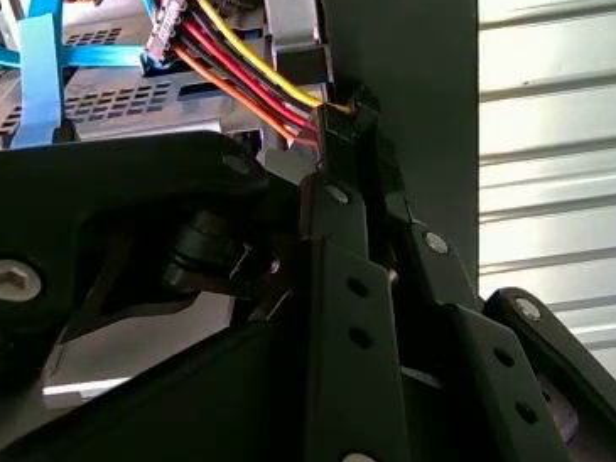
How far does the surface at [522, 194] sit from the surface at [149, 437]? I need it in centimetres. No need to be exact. Roughly 36 cm.
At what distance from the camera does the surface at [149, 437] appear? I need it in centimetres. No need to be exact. Roughly 7 cm.
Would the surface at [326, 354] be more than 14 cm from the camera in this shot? No.
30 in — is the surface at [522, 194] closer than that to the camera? Yes.
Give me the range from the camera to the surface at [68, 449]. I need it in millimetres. Roughly 62 mm.
